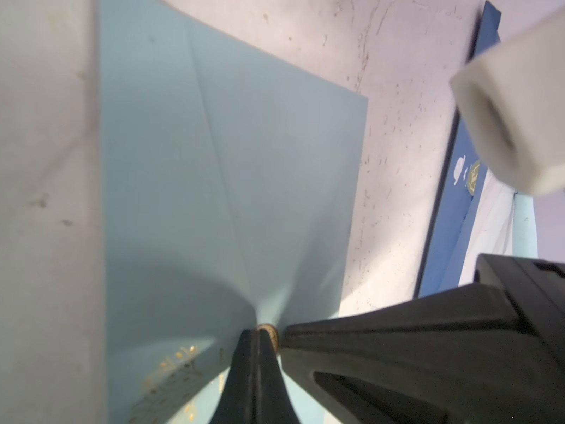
**Question:** Which has the lower depth value, the spot at pixel (x=381, y=224) or the spot at pixel (x=166, y=391)? Return JSON.
**Answer:** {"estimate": "spot at pixel (x=166, y=391)"}

**Question:** What's the as-the-crow-flies distance from the spot at pixel (x=156, y=121) to the spot at pixel (x=166, y=391)? Report lengths in inches. No need to be exact. Return JSON.
**Answer:** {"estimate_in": 3}

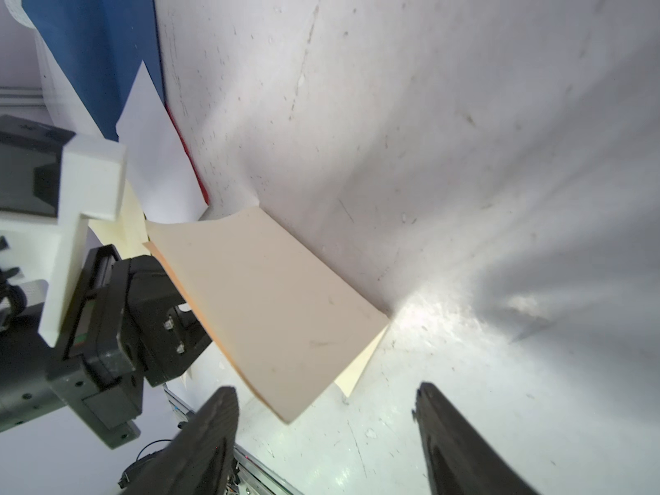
**Question:** Which has the lower depth value, the spot at pixel (x=167, y=299) or the spot at pixel (x=454, y=390)? Return JSON.
**Answer:** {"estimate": "spot at pixel (x=454, y=390)"}

**Question:** What's the as-the-crow-flies distance from the spot at pixel (x=306, y=278) to the spot at pixel (x=66, y=333)? Report lengths in inches. No need to be exact. Return JSON.
**Answer:** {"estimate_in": 5}

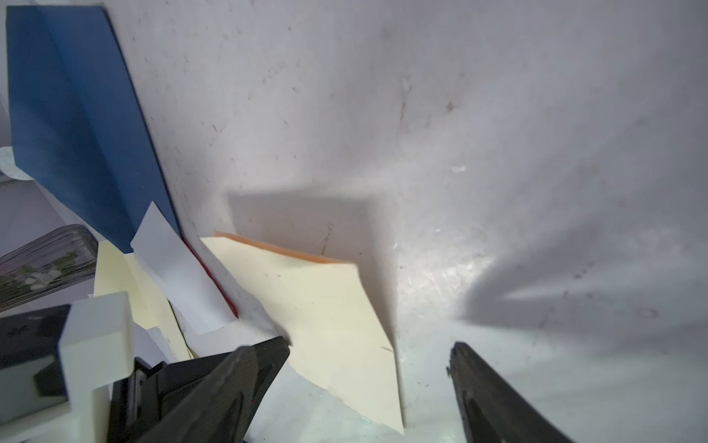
**Question:** Which has the lower depth value, the spot at pixel (x=550, y=253) or the spot at pixel (x=271, y=284)? Return JSON.
**Answer:** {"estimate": "spot at pixel (x=550, y=253)"}

**Question:** What's the as-the-crow-flies distance from the spot at pixel (x=371, y=356) to the spot at pixel (x=324, y=284)? Report lengths in inches. No need to be exact. Return JSON.
**Answer:** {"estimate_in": 2}

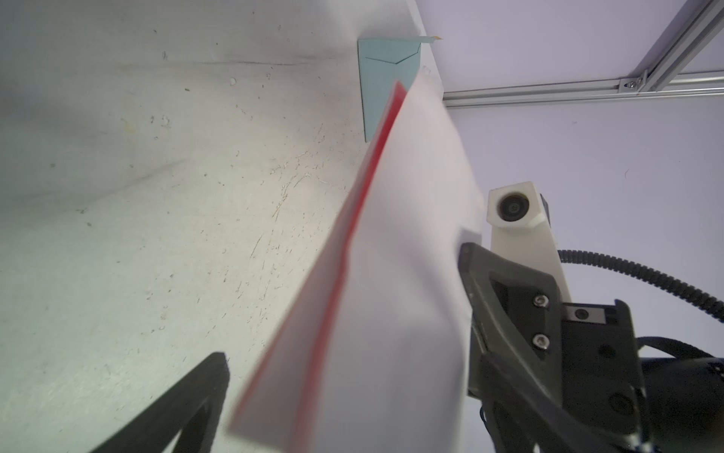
**Question:** Which has the lower depth value, the spot at pixel (x=542, y=408) or the spot at pixel (x=240, y=235)? Return JSON.
**Answer:** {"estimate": "spot at pixel (x=542, y=408)"}

**Question:** What's the as-the-crow-flies distance from the spot at pixel (x=240, y=235) to the spot at pixel (x=603, y=373)? Report lengths in inches. No need to be exact. Return JSON.
**Answer:** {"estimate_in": 9}

